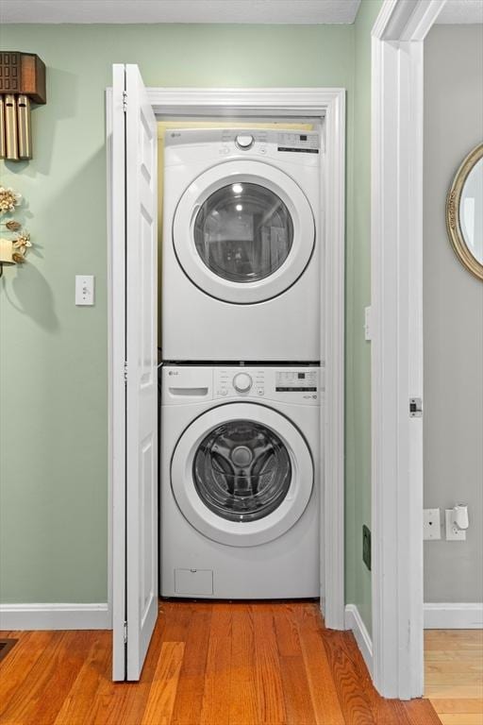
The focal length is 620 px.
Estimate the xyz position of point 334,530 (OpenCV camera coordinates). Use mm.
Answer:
(367, 662, 2445)

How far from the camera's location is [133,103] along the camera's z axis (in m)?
1.98

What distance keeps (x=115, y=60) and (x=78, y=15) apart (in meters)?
0.20

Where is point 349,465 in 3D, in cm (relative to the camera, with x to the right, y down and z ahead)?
(43, 41, 244)

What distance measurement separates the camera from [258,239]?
8.64ft

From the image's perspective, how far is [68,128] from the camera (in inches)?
95.4

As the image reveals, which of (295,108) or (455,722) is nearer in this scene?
(455,722)

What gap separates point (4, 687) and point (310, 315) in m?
1.75

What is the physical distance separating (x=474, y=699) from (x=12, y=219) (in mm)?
2340

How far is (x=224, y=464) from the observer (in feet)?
8.88

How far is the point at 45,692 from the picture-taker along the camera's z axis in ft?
6.49

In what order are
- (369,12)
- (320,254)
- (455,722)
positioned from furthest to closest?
1. (320,254)
2. (369,12)
3. (455,722)

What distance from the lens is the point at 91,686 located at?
2.01 metres

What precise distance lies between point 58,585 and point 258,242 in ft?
5.32

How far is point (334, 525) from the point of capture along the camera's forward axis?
244 centimetres

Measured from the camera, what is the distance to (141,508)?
6.93 ft

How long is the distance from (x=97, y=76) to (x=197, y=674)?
87.7 inches

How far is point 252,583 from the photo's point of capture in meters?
2.63

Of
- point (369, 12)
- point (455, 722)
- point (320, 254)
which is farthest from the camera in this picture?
point (320, 254)

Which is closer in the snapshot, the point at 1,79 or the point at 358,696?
the point at 358,696

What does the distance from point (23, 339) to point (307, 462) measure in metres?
1.26

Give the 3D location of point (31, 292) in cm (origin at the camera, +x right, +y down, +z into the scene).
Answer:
(-83, -28, 244)
